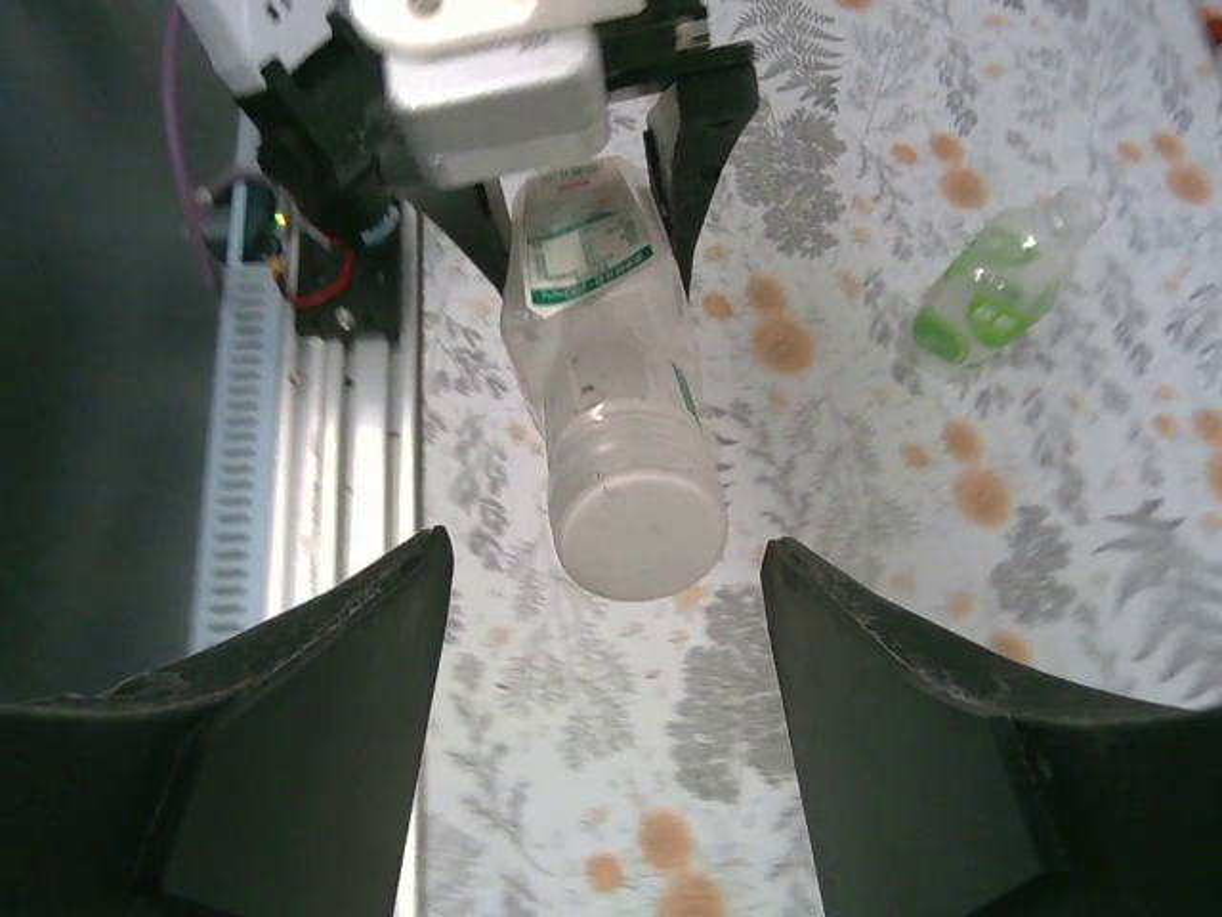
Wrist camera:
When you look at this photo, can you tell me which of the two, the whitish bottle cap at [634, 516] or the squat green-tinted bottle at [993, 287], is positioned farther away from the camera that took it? The squat green-tinted bottle
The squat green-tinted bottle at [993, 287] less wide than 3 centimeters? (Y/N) N
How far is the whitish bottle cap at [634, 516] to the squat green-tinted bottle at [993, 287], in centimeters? 38.1 centimeters
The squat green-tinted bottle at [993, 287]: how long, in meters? 0.137 meters
